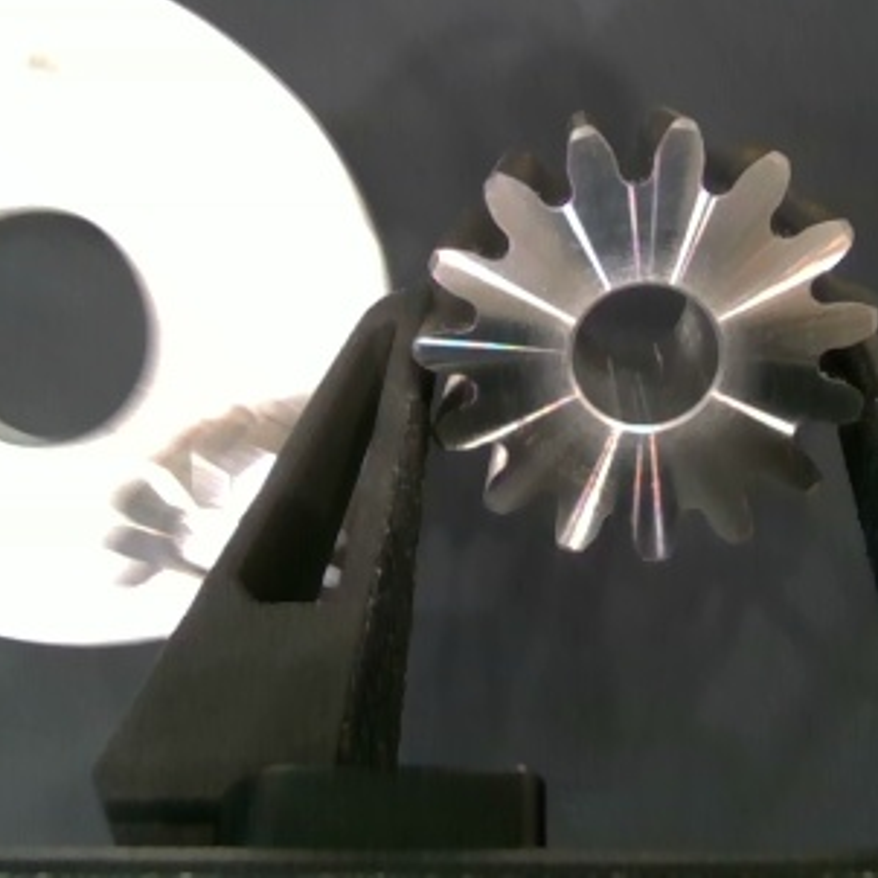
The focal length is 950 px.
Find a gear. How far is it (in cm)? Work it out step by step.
Location: (632, 408)
Endpoints: (610, 512), (688, 121)
Apparent size = √((688 − 610)² + (512 − 121)²) = 399 px
Real size ≈ 4.3 cm
Distance = focal length × real size ÷ apparent size = 950 × 4.3 ÷ 399 = 10.2 cm
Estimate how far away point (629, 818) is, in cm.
22.1
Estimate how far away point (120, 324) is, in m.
0.191
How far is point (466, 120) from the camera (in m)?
0.184
